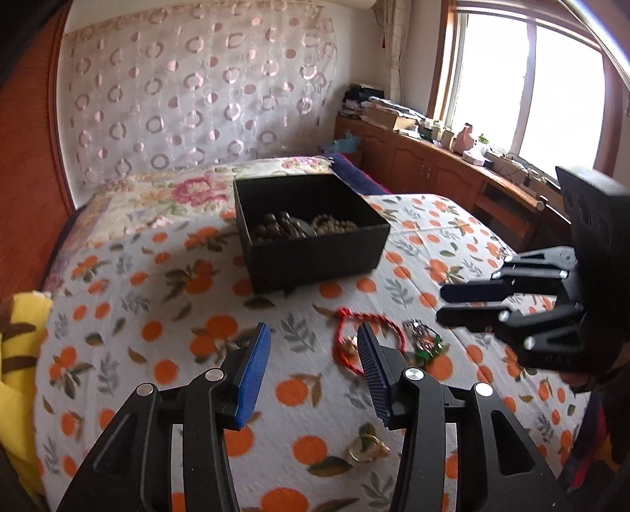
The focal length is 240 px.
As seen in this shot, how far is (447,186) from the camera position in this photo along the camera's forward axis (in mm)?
1250

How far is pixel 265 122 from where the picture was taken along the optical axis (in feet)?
5.732

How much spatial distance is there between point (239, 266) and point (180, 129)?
1.902 m

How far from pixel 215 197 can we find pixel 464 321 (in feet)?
3.191

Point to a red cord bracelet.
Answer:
(344,313)

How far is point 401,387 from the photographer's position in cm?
7.2

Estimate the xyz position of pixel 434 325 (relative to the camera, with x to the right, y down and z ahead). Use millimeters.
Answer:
(112, 53, 202)

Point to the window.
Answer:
(532, 79)

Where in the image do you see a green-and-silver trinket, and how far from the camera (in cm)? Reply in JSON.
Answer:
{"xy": [423, 343], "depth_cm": 18.6}

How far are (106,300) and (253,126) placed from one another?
6.561ft

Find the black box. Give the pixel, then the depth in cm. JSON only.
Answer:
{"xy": [315, 252], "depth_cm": 19.7}

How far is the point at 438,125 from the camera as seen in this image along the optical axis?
142.9 centimetres

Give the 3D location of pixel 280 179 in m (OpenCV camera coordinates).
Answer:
(-0.039, -0.105, 0.270)

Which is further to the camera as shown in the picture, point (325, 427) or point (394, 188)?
point (394, 188)

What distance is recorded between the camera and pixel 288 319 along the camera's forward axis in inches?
7.60

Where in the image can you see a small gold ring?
[366,449]

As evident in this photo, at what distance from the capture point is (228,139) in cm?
171.4

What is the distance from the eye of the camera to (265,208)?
280mm

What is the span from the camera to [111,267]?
0.673 ft

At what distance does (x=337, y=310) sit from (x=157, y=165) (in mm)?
2051

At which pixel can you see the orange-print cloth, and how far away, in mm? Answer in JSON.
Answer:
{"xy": [165, 307], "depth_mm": 183}

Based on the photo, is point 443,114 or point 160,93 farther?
point 443,114
